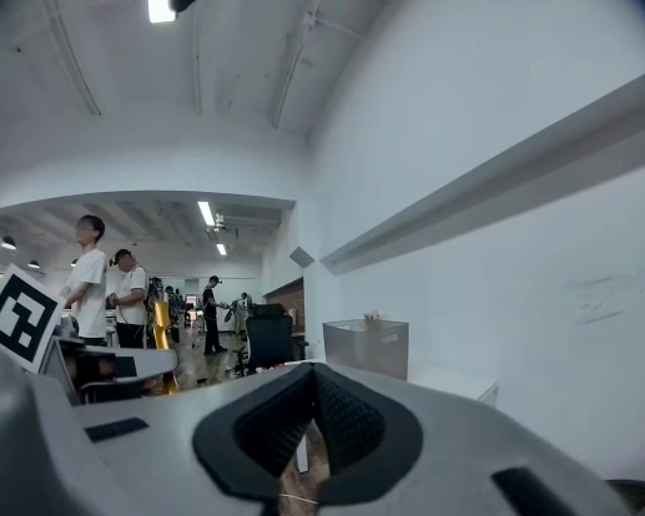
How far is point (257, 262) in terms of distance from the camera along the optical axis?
5734mm

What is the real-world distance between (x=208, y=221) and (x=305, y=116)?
2848mm

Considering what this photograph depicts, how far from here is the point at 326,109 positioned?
172.9 cm

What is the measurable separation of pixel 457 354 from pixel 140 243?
7.34 metres

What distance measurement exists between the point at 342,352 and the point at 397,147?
3.195 ft

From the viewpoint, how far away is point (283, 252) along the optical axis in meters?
3.47

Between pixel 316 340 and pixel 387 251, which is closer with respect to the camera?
pixel 387 251

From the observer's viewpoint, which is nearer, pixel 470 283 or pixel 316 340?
pixel 470 283

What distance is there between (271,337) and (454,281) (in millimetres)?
1730

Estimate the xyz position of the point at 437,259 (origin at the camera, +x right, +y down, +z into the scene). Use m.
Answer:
(0.527, 0.003, 0.799)

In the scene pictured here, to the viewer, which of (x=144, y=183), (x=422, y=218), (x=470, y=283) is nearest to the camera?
(x=470, y=283)

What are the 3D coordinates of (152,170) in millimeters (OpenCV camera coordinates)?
(-1649, -907, 1379)

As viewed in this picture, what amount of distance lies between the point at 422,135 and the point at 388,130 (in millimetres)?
266

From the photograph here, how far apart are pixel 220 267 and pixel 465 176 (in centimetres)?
587.4

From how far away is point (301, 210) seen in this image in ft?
6.03

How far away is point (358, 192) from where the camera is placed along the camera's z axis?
116.6 cm

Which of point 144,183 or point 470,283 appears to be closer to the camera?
point 470,283

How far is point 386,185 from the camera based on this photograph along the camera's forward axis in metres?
0.93

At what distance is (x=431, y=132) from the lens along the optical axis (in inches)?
25.85

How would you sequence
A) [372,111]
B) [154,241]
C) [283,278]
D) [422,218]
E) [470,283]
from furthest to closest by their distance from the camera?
[154,241] > [283,278] > [372,111] > [422,218] > [470,283]

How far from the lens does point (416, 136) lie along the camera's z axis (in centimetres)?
73.2

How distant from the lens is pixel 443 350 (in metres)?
0.71

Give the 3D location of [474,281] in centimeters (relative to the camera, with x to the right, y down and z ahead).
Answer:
(59.5, 8.0, 62.5)
